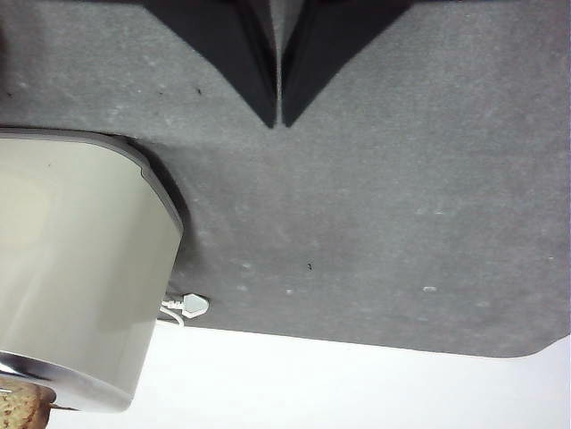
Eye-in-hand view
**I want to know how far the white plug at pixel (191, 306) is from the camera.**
59.6 cm

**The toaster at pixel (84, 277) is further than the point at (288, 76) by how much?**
15.4 cm

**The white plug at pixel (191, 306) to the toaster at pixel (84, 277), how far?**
35.3 cm

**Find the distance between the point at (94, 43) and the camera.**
25.2 cm

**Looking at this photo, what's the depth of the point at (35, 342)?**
22.5 cm

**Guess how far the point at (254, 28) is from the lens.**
8.3 cm

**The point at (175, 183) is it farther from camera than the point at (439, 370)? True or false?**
false

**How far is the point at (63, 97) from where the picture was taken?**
29.4 cm

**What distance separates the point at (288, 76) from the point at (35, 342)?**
21.2 cm

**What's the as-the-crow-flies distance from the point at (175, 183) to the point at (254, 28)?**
29.7 cm

